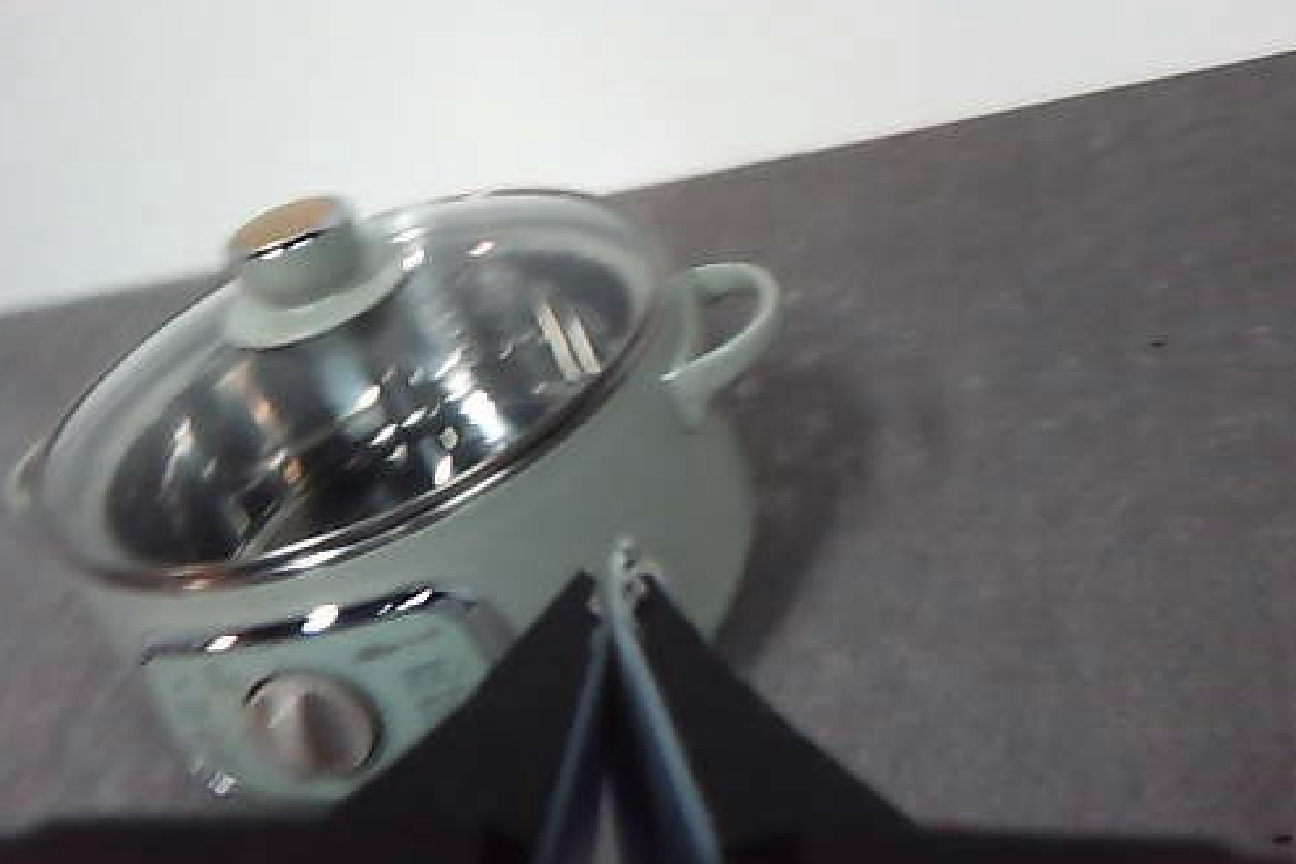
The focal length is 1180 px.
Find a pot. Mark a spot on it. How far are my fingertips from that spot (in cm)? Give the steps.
Where the fingertips would meet: at (633, 651), depth ≈ 12.3 cm
Pot: at (344, 477), depth ≈ 52.9 cm
Ahead = object depth - fingertip depth = 52.9 - 12.3 = 40.6 cm
Right of the fingertips ≈ -12.6 cm
Down from the fingertips ≈ 2.0 cm
Total distance = sqrt(ahead^2 + right^2 + down^2) = sqrt(40.6^2 + (-12.6)^2 + 2.0^2) = 42.6 cm
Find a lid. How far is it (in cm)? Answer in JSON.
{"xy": [244, 391], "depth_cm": 50.3}
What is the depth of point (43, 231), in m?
0.98
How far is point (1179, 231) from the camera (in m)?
0.58
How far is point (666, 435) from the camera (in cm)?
38.5
